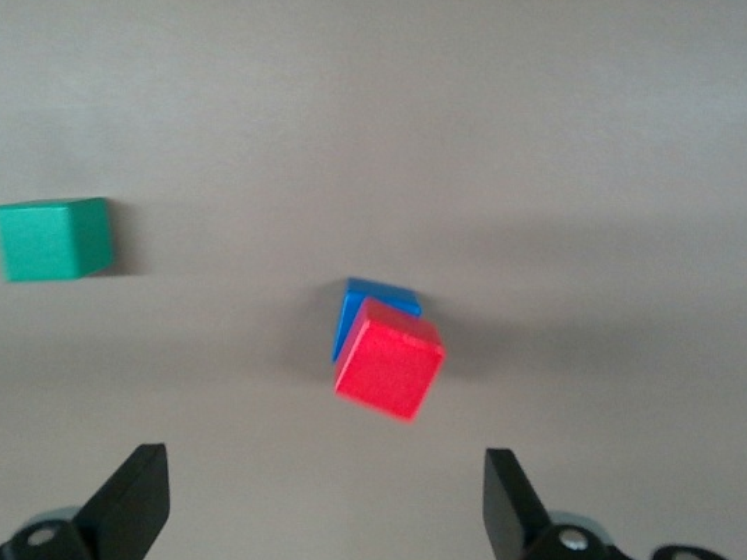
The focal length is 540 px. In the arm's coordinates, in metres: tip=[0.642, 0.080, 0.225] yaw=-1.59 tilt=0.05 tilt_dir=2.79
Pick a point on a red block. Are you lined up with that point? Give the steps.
Red block: at (393, 353)
Going straight down, the gripper lands at: (351, 318)
Error right in the picture: about 0.024 m
Error up in the picture: about -0.011 m
Picture right, in the arm's axes = (cos(yaw), sin(yaw)) = (cos(-1.59), sin(-1.59)) = (-0.019, -1.000)
Picture up, in the arm's axes = (-sin(yaw), cos(yaw)) = (1.000, -0.019)
Move = error right * picture right + error up * picture up = 0.024 * (-0.019, -1.000) + (-0.011) * (1.000, -0.019) = (-0.011, -0.024) m
Target = tip + move = (0.642, 0.080) + (-0.011, -0.024) = (0.631, 0.056) m
Distance to move = sqrt((-0.011)^2 + (-0.024)^2) = 0.026 m
Lined up (within 0.02 m)? 0.026 >= 0.02, so no
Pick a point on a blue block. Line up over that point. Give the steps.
Blue block: at (402, 298)
Going straight down, the gripper lands at: (351, 318)
Error right in the picture: about 0.033 m
Error up in the picture: about 0.002 m
Picture right, in the arm's axes = (cos(yaw), sin(yaw)) = (cos(-1.59), sin(-1.59)) = (-0.019, -1.000)
Picture up, in the arm's axes = (-sin(yaw), cos(yaw)) = (1.000, -0.019)
Move = error right * picture right + error up * picture up = 0.033 * (-0.019, -1.000) + 0.002 * (1.000, -0.019) = (0.001, -0.033) m
Target = tip + move = (0.642, 0.080) + (0.001, -0.033) = (0.643, 0.047) m
Distance to move = sqrt(0.001^2 + (-0.033)^2) = 0.033 m
Lined up before moving (within 0.02 m)? 0.033 >= 0.02, so no
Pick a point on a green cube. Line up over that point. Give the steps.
Green cube: at (49, 238)
Going straight down, the gripper lands at: (351, 318)
Error right in the picture: about -0.189 m
Error up in the picture: about 0.049 m
Picture right, in the arm's axes = (cos(yaw), sin(yaw)) = (cos(-1.59), sin(-1.59)) = (-0.019, -1.000)
Picture up, in the arm's axes = (-sin(yaw), cos(yaw)) = (1.000, -0.019)
Move = error right * picture right + error up * picture up = -0.189 * (-0.019, -1.000) + 0.049 * (1.000, -0.019) = (0.053, 0.188) m
Target = tip + move = (0.642, 0.080) + (0.053, 0.188) = (0.695, 0.268) m
Distance to move = sqrt(0.053^2 + 0.188^2) = 0.195 m
Lined up before moving (within 0.02 m)? 0.195 >= 0.02, so no
